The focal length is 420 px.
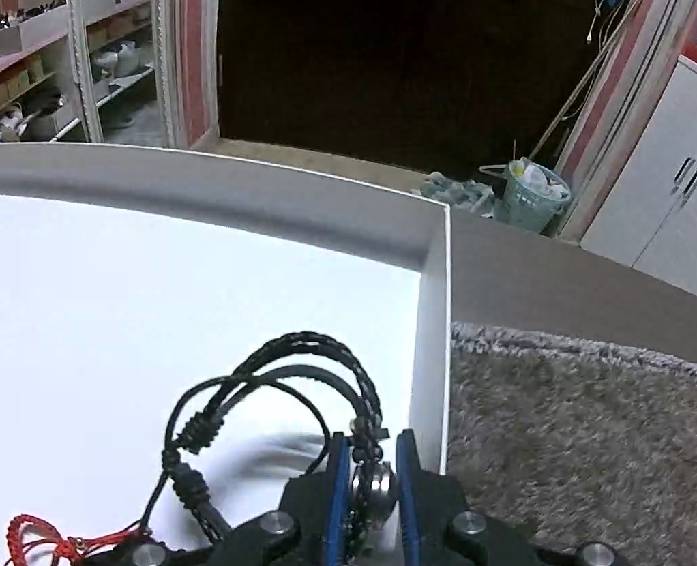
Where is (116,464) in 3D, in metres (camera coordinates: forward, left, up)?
(0.125, 0.086, -0.063)

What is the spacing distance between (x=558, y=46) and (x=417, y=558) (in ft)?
5.493

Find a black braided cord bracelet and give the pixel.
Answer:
(285, 371)

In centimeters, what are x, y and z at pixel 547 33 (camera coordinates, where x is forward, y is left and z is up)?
(120.8, -69.4, 93.3)

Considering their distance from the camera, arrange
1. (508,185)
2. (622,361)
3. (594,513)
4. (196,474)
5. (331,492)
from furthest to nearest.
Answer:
(508,185) → (622,361) → (594,513) → (196,474) → (331,492)

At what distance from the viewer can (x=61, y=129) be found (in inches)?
49.07

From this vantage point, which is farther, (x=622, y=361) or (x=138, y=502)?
(x=622, y=361)

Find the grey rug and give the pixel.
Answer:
(608,452)

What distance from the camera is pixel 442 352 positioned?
5.57 inches

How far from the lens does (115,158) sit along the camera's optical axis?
0.201 meters

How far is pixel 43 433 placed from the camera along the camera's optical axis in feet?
0.413

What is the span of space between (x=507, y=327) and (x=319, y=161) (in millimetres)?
1629

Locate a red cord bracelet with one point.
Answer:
[42,541]

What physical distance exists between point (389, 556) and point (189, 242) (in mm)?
168

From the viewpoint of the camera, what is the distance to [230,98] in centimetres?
164.0

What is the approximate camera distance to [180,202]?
212 millimetres

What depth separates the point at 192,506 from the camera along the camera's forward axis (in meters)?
0.102

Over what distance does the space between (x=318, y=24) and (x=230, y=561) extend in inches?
65.60

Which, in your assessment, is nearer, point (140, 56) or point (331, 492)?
point (331, 492)

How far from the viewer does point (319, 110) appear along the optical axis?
1636 millimetres
